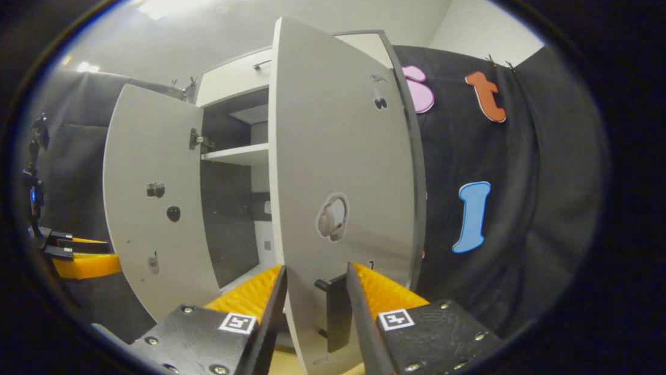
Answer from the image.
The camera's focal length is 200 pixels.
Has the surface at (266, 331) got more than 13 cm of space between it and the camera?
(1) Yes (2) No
(2)
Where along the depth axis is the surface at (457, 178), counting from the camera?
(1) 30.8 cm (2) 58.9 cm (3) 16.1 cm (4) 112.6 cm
(2)
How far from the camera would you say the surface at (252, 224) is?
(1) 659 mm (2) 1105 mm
(1)
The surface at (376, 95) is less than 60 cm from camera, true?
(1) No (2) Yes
(2)
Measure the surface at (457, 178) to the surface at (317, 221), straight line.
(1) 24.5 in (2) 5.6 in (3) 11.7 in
(1)
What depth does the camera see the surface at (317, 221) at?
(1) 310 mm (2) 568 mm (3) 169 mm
(3)
